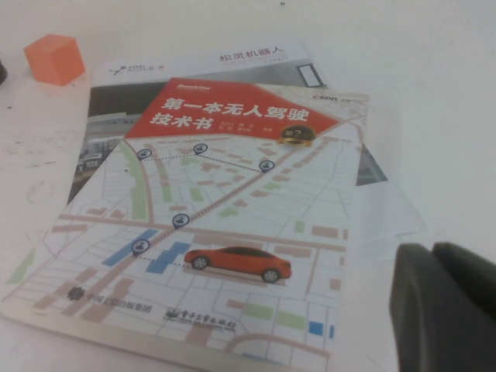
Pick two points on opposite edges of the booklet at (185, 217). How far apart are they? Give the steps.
True span ≈ 17.8 cm
Endpoints: (72, 201), (347, 241)
Span in the image = √((347 - 72)² + (241 - 201)²) = 278 px
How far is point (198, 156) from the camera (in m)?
0.332
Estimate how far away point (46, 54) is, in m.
0.448
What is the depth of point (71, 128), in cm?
40.6
